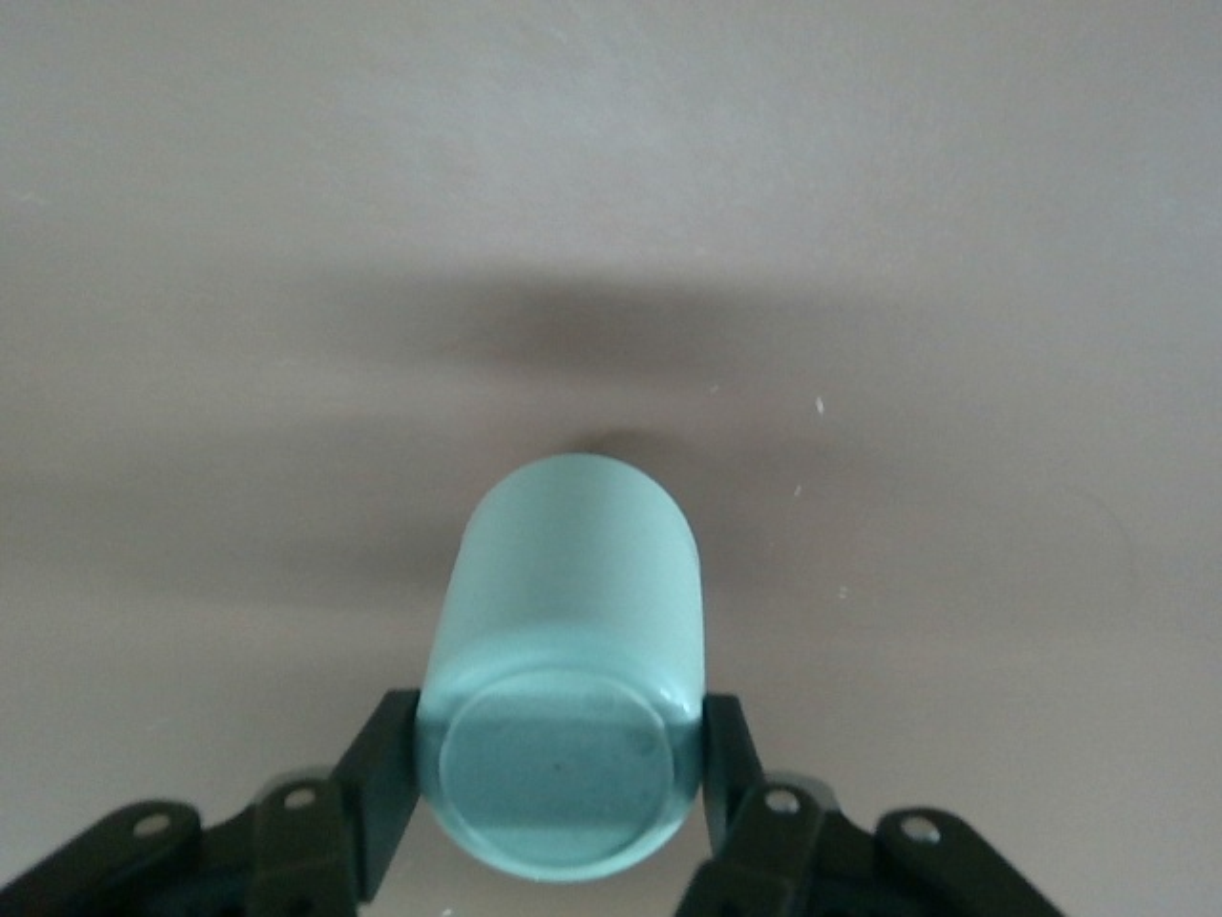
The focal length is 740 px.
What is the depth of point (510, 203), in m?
0.254
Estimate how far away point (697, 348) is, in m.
0.270
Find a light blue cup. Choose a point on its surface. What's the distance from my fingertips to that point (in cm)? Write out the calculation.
Where the fingertips would meet: at (567, 730), depth: about 16.4 cm
Light blue cup: at (558, 721), depth: about 13.6 cm
Ahead = object depth - fingertip depth = 13.6 - 16.4 = -2.8 cm
Right of the fingertips: about 0.0 cm
Down from the fingertips: about -1.2 cm
Straight-line distance = sqrt(ahead^2 + right^2 + down^2) = sqrt((-2.8)^2 + 0.0^2 + (-1.2)^2) = 3.0 cm
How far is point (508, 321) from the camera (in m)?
0.267
